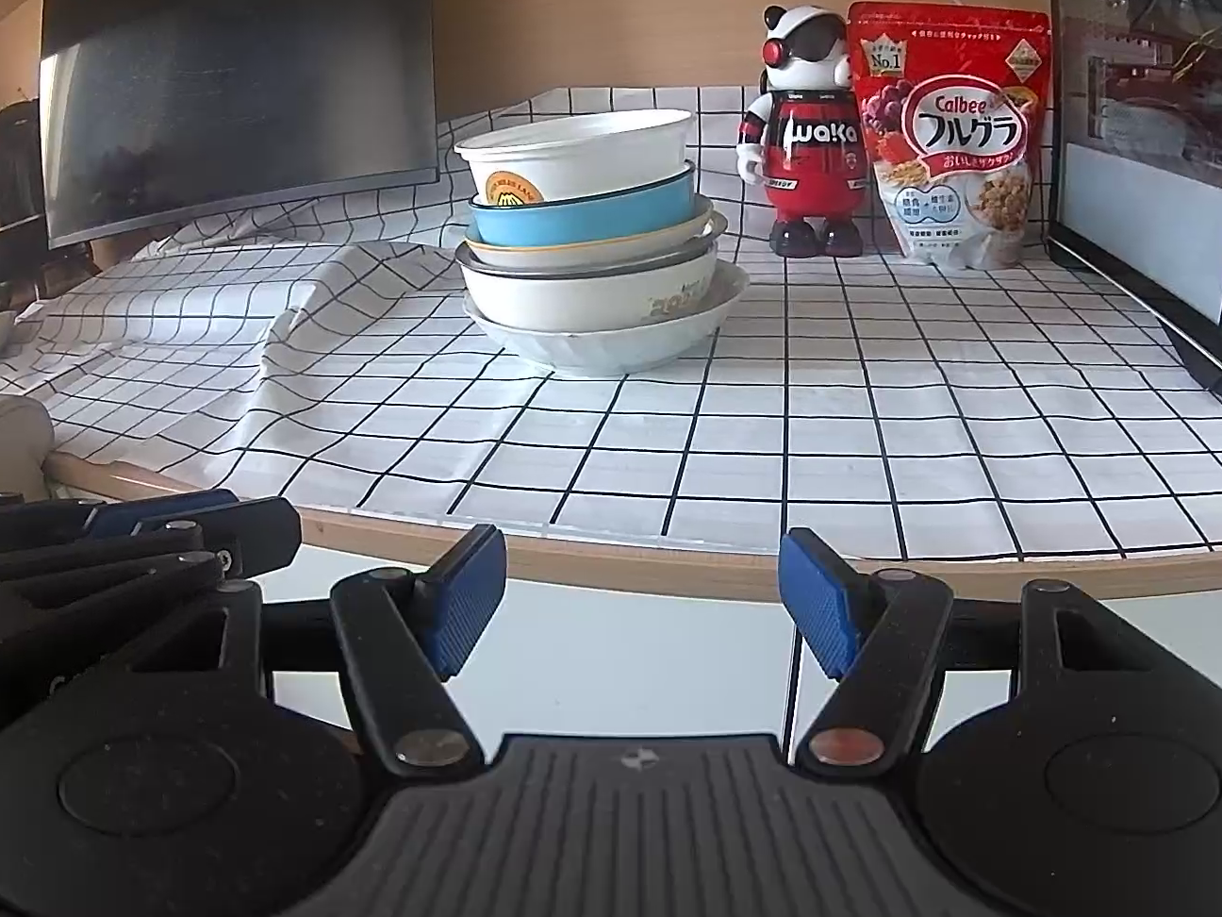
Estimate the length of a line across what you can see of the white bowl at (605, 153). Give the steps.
Real span: about 12.2 cm
Edges: (473, 171), (686, 141)
Apparent span = sqrt((686 - 473)^2 + (171 - 141)^2) = 215 px
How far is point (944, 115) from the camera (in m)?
0.573
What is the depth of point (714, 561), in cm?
26.1
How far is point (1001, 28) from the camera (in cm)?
54.2
